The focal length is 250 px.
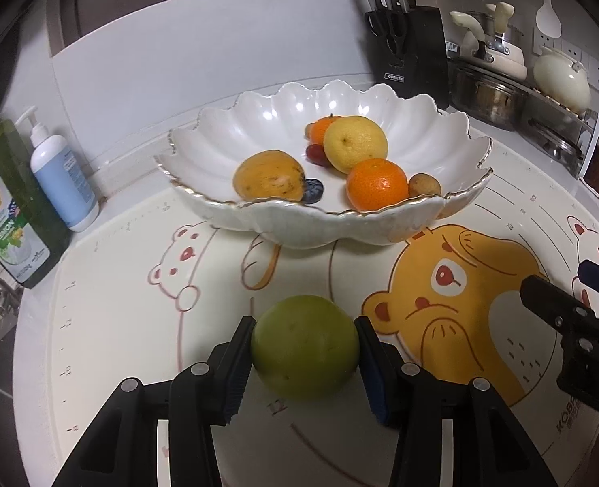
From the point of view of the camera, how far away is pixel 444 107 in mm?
407

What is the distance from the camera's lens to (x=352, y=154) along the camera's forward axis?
0.180m

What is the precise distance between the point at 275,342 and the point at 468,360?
0.370ft

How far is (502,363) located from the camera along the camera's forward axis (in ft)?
0.327

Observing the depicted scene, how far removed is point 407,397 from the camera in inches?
2.42

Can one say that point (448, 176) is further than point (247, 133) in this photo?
No

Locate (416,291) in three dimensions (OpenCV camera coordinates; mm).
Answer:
(74, 30, 144)

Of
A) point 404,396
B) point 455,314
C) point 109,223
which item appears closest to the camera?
point 404,396

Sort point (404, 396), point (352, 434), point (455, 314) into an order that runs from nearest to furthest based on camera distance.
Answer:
point (404, 396), point (352, 434), point (455, 314)

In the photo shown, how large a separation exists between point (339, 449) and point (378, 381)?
0.187ft

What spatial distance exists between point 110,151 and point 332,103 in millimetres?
316

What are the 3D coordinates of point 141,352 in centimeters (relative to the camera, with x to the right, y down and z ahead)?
(-10.5, 7.0, 12.9)

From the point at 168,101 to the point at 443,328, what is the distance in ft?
1.312

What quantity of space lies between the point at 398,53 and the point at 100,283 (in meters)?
0.517

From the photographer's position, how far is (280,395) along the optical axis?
89 mm

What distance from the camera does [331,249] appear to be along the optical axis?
174 mm

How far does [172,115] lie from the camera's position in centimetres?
29.2

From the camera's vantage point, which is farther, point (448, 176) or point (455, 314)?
point (448, 176)

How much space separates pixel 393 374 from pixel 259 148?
0.266 m

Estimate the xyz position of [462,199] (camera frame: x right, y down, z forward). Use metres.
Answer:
(0.090, -0.026, 0.115)

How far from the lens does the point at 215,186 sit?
208mm

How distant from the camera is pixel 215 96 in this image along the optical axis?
31.0 centimetres

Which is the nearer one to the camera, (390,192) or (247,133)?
(390,192)
